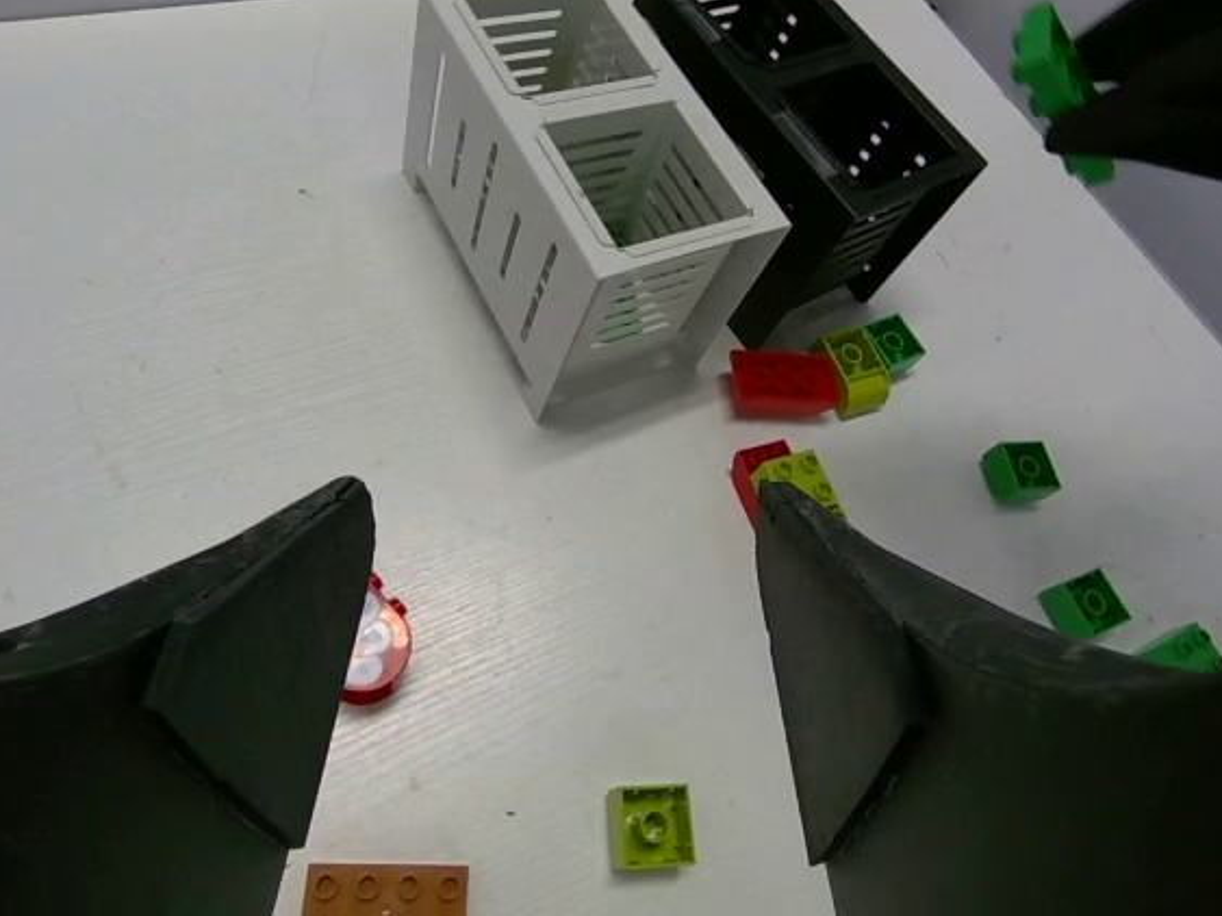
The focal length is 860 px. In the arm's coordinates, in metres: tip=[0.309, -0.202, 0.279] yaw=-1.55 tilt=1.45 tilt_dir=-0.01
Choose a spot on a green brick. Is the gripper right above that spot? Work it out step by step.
Green brick: pixel (647, 817)
Where the gripper would land: (421, 760)
Offset right in the image ≈ 0.099 m
Offset up in the image ≈ -0.021 m
Image right, in the arm's axes = (cos(yaw), sin(yaw)) = (cos(-1.55), sin(-1.55)) = (0.021, -1.000)
Image up, in the arm's axes = (-sin(yaw), cos(yaw)) = (1.000, 0.021)
Move = offset right · image right + offset up · image up = 0.099 · (0.021, -1.000) + (-0.021) · (1.000, 0.021) = (-0.019, -0.099) m
Goal = tip + move = (0.309, -0.202) + (-0.019, -0.099) = (0.290, -0.301) m
Distance to move = √((-0.019)² + (-0.099)²) = 0.101 m
Lined up (within 0.02 m)? 0.101 ≥ 0.02, so no
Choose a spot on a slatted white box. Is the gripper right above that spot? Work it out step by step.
Slatted white box: pixel (595, 103)
Where the gripper would land: (421, 760)
Offset right in the image ≈ 0.038 m
Offset up in the image ≈ 0.269 m
Image right, in the arm's axes = (cos(yaw), sin(yaw)) = (cos(-1.55), sin(-1.55)) = (0.021, -1.000)
Image up, in the arm's axes = (-sin(yaw), cos(yaw)) = (1.000, 0.021)
Move = offset right · image right + offset up · image up = 0.038 · (0.021, -1.000) + 0.269 · (1.000, 0.021) = (0.270, -0.032) m
Goal = tip + move = (0.309, -0.202) + (0.270, -0.032) = (0.579, -0.234) m
Distance to move = √(0.270² + (-0.032)²) = 0.272 m
Lined up (within 0.02 m)? 0.272 ≥ 0.02, so no
